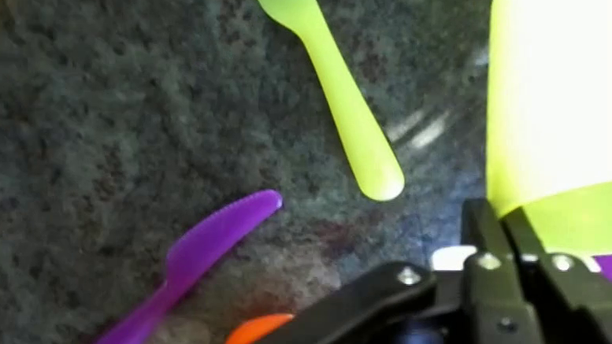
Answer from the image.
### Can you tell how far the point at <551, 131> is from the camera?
The camera is 5.4 in from the point at <551, 131>.

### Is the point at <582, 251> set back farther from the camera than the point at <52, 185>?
Nope

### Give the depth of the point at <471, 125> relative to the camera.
10.5 in, roughly.

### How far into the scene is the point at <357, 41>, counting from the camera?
Close to 9.8 in.

